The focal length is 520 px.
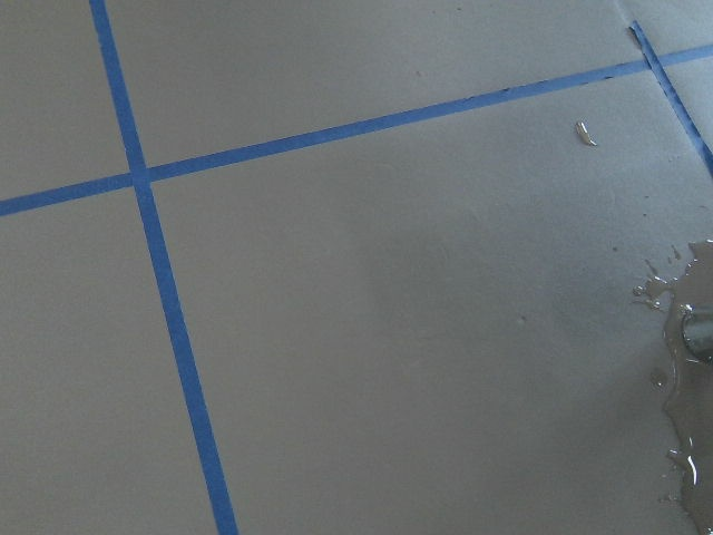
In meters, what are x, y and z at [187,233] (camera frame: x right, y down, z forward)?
(-0.105, -0.023, 0.323)

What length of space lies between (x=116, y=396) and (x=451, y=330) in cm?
20.1

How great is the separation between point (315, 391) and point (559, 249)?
0.628 ft

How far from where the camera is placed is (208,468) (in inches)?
11.27

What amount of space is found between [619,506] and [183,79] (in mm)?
391

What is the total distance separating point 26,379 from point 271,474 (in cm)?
14.6

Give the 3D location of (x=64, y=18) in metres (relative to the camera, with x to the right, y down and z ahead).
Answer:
(-0.201, -0.173, 0.354)

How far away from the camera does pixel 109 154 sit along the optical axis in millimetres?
331

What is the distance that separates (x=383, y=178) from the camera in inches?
13.89

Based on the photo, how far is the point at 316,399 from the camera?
12.01 inches

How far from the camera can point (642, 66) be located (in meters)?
0.414

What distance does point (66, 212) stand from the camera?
31.6 cm

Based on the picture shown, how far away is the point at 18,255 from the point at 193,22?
0.197m

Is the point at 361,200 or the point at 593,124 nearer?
the point at 361,200

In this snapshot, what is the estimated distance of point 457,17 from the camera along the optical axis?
40.2 cm

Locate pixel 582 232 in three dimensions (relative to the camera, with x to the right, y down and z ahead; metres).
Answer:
(0.157, -0.027, 0.362)

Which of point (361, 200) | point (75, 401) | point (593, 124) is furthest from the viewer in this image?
point (593, 124)

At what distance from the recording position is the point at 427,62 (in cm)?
38.6

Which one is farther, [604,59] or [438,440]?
[604,59]

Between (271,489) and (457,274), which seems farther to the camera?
(457,274)

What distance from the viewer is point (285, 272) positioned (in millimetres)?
325

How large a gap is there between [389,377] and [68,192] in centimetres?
22.8

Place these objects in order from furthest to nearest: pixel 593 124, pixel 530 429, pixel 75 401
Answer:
pixel 593 124
pixel 530 429
pixel 75 401
